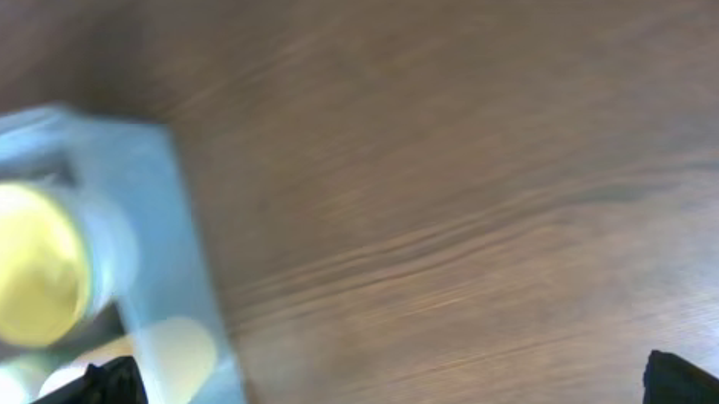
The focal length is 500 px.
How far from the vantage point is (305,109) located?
0.352 meters

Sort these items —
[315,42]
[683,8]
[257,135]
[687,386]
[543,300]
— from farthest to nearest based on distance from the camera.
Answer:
[257,135] > [315,42] > [543,300] > [683,8] > [687,386]

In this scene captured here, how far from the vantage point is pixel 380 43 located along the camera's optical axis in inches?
12.92

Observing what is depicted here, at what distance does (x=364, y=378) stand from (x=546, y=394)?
129 mm

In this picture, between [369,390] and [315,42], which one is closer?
[315,42]

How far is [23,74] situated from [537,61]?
1.369ft

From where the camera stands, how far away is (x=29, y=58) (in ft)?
1.401

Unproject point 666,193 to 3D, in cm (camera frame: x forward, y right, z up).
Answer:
(28.5, 18.2, 0.5)

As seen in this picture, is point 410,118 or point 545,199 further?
point 410,118

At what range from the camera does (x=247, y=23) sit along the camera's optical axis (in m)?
0.357

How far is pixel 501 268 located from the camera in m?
0.324

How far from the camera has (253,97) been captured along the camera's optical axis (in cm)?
36.4

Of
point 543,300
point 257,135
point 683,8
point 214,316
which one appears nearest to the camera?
point 683,8

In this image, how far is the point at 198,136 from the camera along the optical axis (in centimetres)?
38.4

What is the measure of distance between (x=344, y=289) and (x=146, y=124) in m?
0.204

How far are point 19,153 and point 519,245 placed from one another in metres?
0.363

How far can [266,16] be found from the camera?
352 millimetres

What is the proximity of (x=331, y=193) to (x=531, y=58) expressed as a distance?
0.160m

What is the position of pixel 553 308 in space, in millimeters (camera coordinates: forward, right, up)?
(316, 126, -69)

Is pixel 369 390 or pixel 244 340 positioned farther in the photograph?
pixel 244 340

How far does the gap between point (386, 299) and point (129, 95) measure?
25.7 centimetres

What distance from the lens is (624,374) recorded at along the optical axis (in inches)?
12.11

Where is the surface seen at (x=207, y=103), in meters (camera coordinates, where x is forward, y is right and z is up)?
(0.377, -0.114, 0.074)
